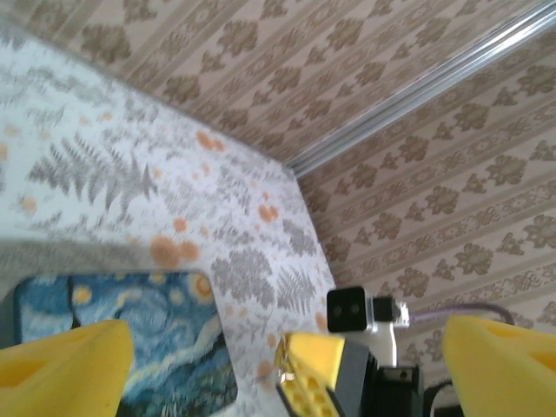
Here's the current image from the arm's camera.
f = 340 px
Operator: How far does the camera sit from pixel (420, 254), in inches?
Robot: Maybe 29.7 inches.
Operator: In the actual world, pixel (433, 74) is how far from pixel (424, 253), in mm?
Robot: Close to 412 millimeters.
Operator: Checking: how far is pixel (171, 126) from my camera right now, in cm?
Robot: Roughly 55.5 centimeters.
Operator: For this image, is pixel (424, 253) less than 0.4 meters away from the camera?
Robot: nope
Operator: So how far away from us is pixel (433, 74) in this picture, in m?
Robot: Looks like 0.776 meters.
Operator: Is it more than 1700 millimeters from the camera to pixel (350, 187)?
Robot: nope
